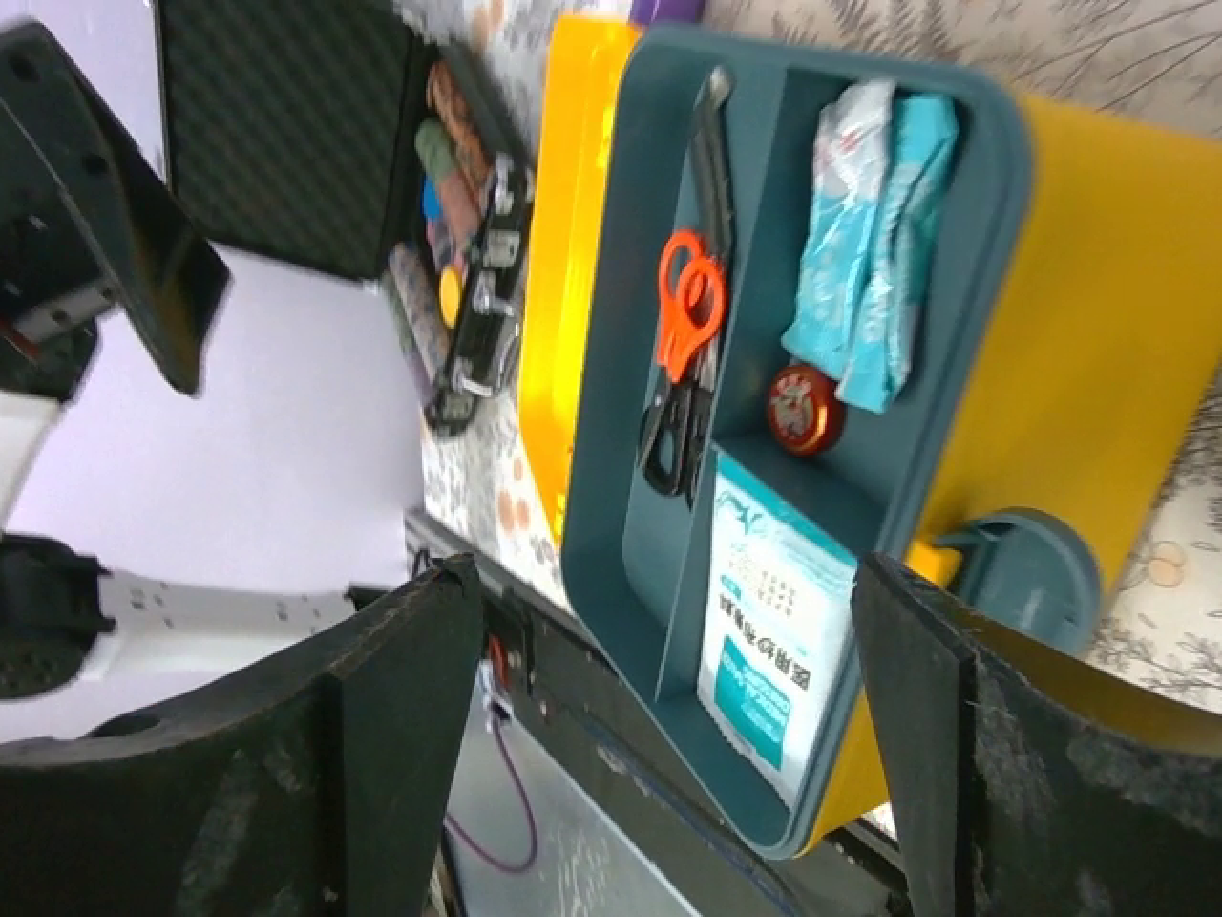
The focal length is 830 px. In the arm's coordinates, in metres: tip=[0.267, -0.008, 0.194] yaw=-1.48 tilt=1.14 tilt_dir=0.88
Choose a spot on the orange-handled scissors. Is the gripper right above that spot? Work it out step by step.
Orange-handled scissors: pixel (695, 285)
Going straight down, the gripper lands at: (956, 512)
Offset right in the image ~ -0.107 m
Offset up in the image ~ 0.055 m
Image right, in the arm's axes = (cos(yaw), sin(yaw)) = (cos(-1.48), sin(-1.48)) = (0.091, -0.996)
Image up, in the arm's axes = (-sin(yaw), cos(yaw)) = (0.996, 0.091)
Move = offset right * image right + offset up * image up = -0.107 * (0.091, -0.996) + 0.055 * (0.996, 0.091) = (0.045, 0.112) m
Target = tip + move = (0.267, -0.008) + (0.045, 0.112) = (0.312, 0.104) m
Distance to move = sqrt(0.045**2 + 0.112**2) = 0.121 m
Lined up (within 0.02 m)? 0.121 >= 0.02, so no
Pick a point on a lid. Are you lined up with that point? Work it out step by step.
Lid: pixel (1026, 574)
Going straight down, the gripper lands at: (956, 512)
Offset right in the image ~ 0.014 m
Offset up in the image ~ -0.013 m
Image right, in the arm's axes = (cos(yaw), sin(yaw)) = (cos(-1.48), sin(-1.48)) = (0.091, -0.996)
Image up, in the arm's axes = (-sin(yaw), cos(yaw)) = (0.996, 0.091)
Move = offset right * image right + offset up * image up = 0.014 * (0.091, -0.996) + (-0.013) * (0.996, 0.091) = (-0.012, -0.015) m
Target = tip + move = (0.267, -0.008) + (-0.012, -0.015) = (0.255, -0.023) m
Distance to move = sqrt((-0.012)**2 + (-0.015)**2) = 0.019 m
Lined up (within 0.02 m)? 0.019 < 0.02, so yes
